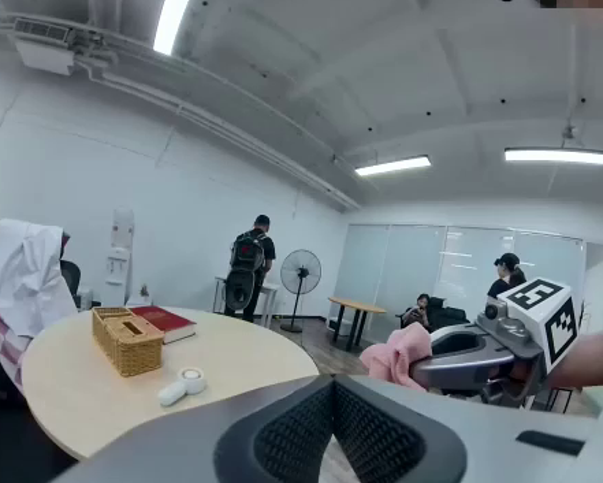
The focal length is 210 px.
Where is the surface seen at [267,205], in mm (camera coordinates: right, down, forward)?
(-632, -660, 3844)

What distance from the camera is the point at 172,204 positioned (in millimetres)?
2868

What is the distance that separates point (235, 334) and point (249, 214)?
2.954m

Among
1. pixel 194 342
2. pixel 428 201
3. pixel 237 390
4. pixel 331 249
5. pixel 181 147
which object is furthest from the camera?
pixel 331 249

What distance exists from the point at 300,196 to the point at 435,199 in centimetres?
264.1

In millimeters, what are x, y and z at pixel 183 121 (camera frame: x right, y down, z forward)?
(-1835, -1895, 2883)

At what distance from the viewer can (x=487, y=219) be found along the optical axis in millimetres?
2594

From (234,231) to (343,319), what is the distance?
2.652 m

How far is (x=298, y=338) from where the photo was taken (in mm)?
3023

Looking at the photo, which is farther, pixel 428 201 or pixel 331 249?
pixel 331 249

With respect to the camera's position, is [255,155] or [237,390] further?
[255,155]

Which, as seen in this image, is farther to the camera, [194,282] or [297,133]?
[297,133]

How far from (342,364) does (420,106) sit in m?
3.848

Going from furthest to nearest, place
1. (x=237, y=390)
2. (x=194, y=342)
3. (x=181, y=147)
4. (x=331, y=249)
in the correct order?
(x=331, y=249) > (x=181, y=147) > (x=194, y=342) > (x=237, y=390)

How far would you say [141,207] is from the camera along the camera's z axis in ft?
8.484

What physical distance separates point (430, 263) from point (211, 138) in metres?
4.190

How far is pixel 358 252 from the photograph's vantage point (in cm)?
434.1

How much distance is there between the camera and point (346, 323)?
361.2cm

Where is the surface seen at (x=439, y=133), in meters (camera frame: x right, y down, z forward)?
(2.142, -1.829, 2.760)

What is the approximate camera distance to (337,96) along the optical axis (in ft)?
9.606

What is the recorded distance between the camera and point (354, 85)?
261.9cm

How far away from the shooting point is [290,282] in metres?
3.598

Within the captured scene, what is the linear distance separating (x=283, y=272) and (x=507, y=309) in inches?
138.43
